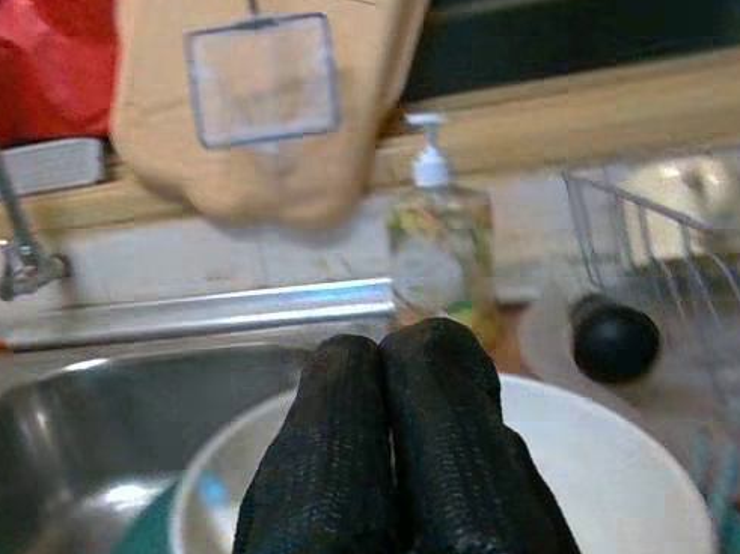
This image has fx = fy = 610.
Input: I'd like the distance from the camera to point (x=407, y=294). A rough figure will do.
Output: Roughly 19 inches.
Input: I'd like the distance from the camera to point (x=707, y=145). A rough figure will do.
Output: Roughly 21 inches.
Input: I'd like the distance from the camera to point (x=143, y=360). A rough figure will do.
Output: Roughly 22 inches.
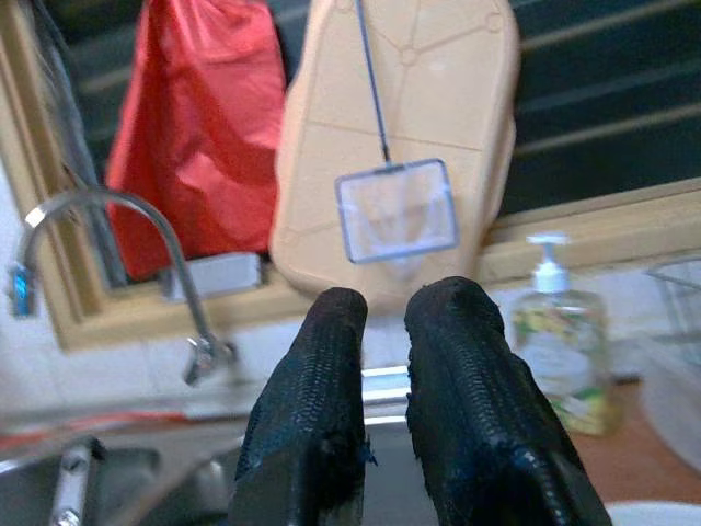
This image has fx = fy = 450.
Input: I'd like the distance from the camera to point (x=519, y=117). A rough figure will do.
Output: Roughly 22 inches.
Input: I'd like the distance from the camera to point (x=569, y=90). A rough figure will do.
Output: Roughly 21 inches.
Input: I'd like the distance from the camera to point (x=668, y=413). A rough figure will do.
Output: Roughly 14 inches.
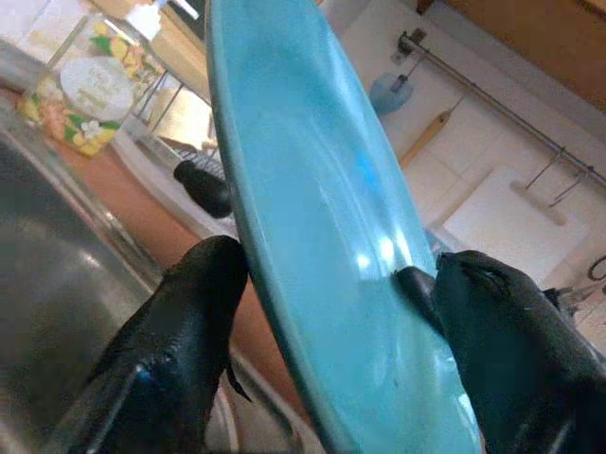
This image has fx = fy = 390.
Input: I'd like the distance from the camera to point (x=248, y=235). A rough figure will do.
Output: Roughly 3 inches.
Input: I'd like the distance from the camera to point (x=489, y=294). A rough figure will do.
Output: Roughly 3 inches.
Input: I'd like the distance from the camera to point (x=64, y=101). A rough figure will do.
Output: Roughly 14 inches.
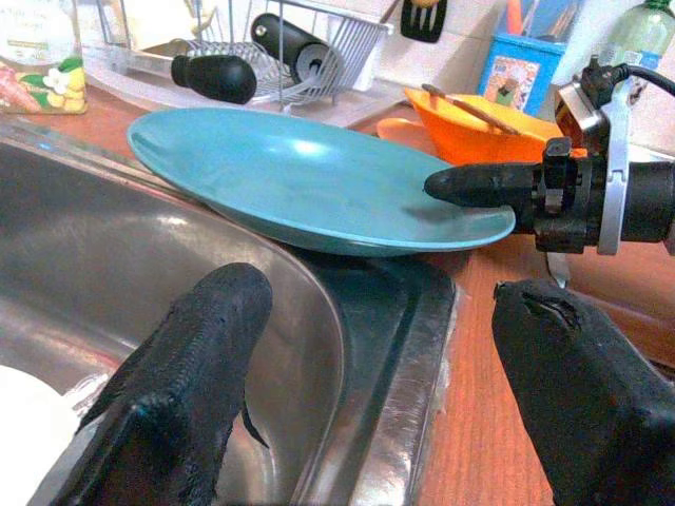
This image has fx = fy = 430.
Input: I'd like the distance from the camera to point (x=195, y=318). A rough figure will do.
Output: Roughly 3 inches.
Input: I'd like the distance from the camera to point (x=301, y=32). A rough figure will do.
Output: Roughly 23 inches.
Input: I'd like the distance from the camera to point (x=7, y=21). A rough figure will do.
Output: Roughly 12 inches.
